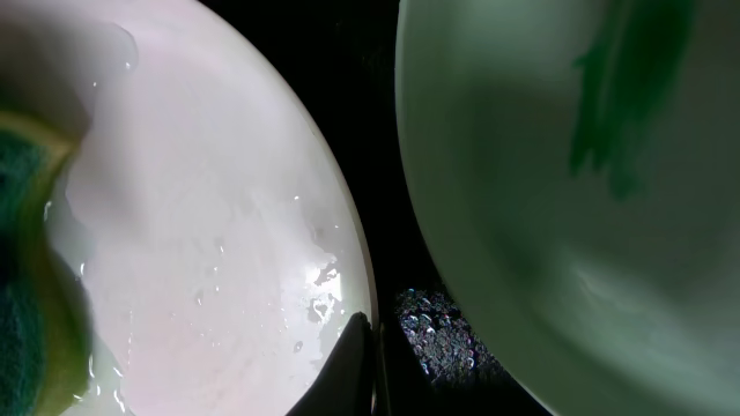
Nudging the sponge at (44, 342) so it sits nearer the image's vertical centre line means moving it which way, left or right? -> right
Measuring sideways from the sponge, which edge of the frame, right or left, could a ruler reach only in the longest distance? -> right
